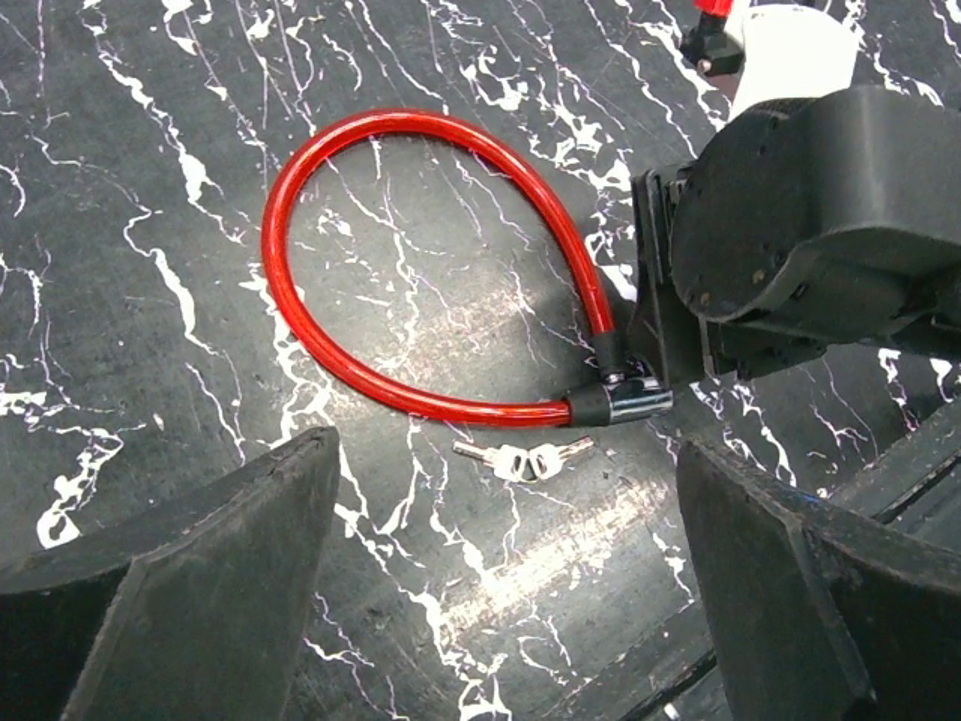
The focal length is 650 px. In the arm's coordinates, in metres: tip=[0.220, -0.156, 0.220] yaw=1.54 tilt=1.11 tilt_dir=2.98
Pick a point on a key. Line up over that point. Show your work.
Key: at (551, 454)
Spot straight below the gripper: (414, 483)
Offset right in the image ≈ 0.076 m
Offset up in the image ≈ 0.016 m
Image right, in the arm's axes = (cos(yaw), sin(yaw)) = (cos(1.54), sin(1.54)) = (0.031, 1.000)
Image up, in the arm's axes = (-sin(yaw), cos(yaw)) = (-1.000, 0.031)
Move = offset right * image right + offset up * image up = 0.076 * (0.031, 1.000) + 0.016 * (-1.000, 0.031) = (-0.014, 0.076) m
Target = tip + move = (0.220, -0.156) + (-0.014, 0.076) = (0.206, -0.080) m
Length of the move = sqrt((-0.014)^2 + 0.076^2) = 0.077 m
Lined up before moving (within 0.02 m)? 0.077 >= 0.02, so no
